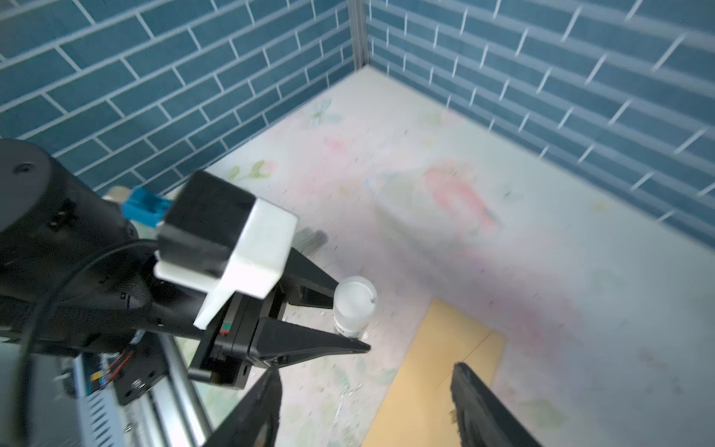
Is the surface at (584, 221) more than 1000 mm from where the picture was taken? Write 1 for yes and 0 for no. 0
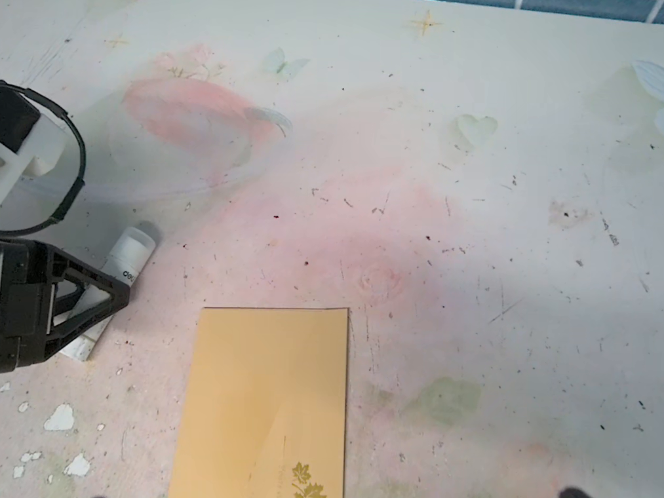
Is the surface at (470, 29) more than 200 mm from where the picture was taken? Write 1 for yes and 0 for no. 1
